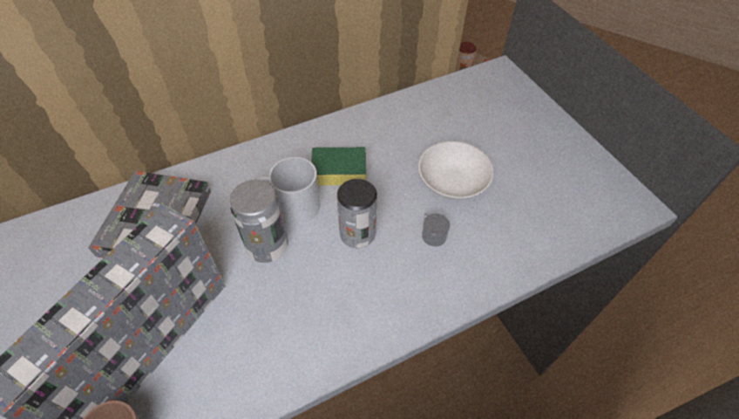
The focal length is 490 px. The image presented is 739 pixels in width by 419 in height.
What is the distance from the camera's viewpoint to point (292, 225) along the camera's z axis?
0.898m

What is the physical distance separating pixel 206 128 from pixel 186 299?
596 millimetres

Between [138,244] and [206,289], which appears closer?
[138,244]

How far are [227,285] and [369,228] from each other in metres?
0.259

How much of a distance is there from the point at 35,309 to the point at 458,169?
2.578 ft

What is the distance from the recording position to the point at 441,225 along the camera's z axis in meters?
0.853

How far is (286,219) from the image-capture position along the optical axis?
89.6cm

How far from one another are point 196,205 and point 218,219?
46 millimetres

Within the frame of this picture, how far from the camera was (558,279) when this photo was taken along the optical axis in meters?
0.851

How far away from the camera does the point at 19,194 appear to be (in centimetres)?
110.3

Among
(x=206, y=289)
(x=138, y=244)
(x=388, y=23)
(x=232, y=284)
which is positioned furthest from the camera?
(x=388, y=23)

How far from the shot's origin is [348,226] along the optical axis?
2.679 feet

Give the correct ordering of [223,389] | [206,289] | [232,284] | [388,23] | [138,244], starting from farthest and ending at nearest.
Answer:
[388,23] → [232,284] → [206,289] → [223,389] → [138,244]

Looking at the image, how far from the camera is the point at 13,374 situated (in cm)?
54.1

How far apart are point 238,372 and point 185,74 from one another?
67.1 centimetres

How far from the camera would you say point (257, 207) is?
2.433 ft

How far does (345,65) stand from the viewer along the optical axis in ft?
4.141

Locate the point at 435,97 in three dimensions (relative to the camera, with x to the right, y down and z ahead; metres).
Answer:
(0.150, -0.255, 1.110)

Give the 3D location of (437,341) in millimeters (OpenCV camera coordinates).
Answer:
(109, 214, 787)

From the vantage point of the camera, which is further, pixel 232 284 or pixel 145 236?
pixel 232 284

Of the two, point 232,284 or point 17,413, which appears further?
point 232,284

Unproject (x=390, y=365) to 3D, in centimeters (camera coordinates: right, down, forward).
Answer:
(3.4, 24.4, 76.5)

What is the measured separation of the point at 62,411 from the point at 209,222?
386mm
